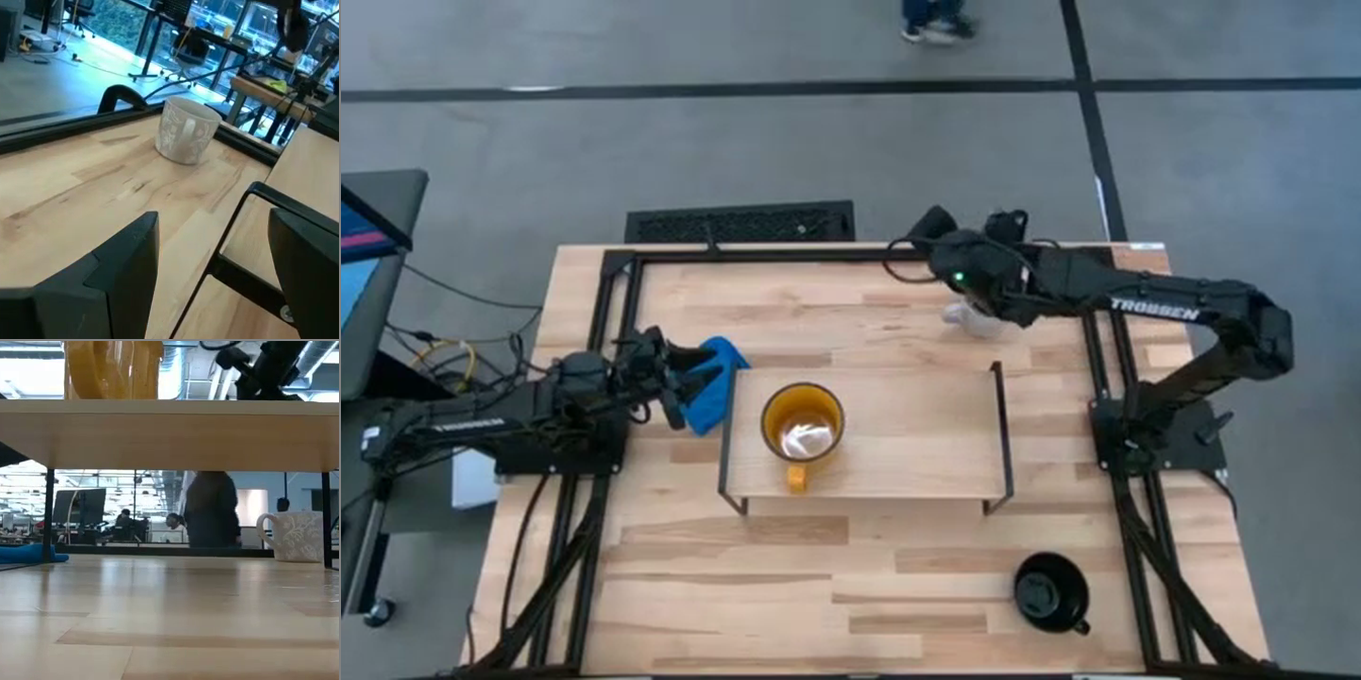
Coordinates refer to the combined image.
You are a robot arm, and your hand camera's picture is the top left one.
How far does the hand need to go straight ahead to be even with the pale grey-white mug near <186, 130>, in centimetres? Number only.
43
